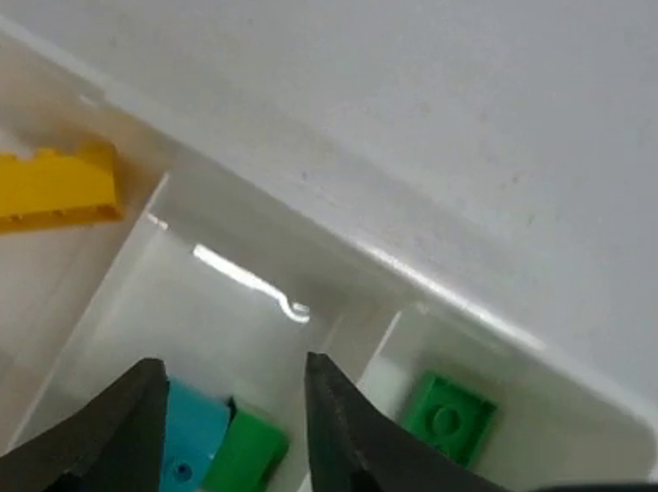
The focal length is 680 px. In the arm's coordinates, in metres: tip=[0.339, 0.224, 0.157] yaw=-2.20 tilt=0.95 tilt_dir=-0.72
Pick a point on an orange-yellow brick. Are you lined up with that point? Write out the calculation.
Orange-yellow brick: at (9, 193)
Spot straight below the gripper: (207, 353)
Error right in the picture ≈ -0.072 m
Error up in the picture ≈ 0.058 m
Picture right, in the arm's axes = (cos(yaw), sin(yaw)) = (cos(-2.20), sin(-2.20)) = (-0.589, -0.808)
Picture up, in the arm's axes = (-sin(yaw), cos(yaw)) = (0.808, -0.589)
Move = error right × picture right + error up × picture up = -0.072 × (-0.589, -0.808) + 0.058 × (0.808, -0.589) = (0.089, 0.024) m
New position = tip + move = (0.339, 0.224) + (0.089, 0.024) = (0.428, 0.248) m
Length of the move = √(0.089² + 0.024²) = 0.092 m
Lined up (within 0.02 m)? 0.092 ≥ 0.02, so no
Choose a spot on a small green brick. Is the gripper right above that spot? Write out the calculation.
Small green brick: at (446, 415)
Spot straight below the gripper: (207, 353)
Error right in the picture ≈ 0.095 m
Error up in the picture ≈ -0.026 m
Picture right, in the arm's axes = (cos(yaw), sin(yaw)) = (cos(-2.20), sin(-2.20)) = (-0.589, -0.808)
Picture up, in the arm's axes = (-sin(yaw), cos(yaw)) = (0.808, -0.589)
Move = error right × picture right + error up × picture up = 0.095 × (-0.589, -0.808) + (-0.026) × (0.808, -0.589) = (-0.077, -0.061) m
New position = tip + move = (0.339, 0.224) + (-0.077, -0.061) = (0.262, 0.163) m
Length of the move = √((-0.077)² + (-0.061)²) = 0.098 m
Lined up (within 0.02 m)? 0.098 ≥ 0.02, so no
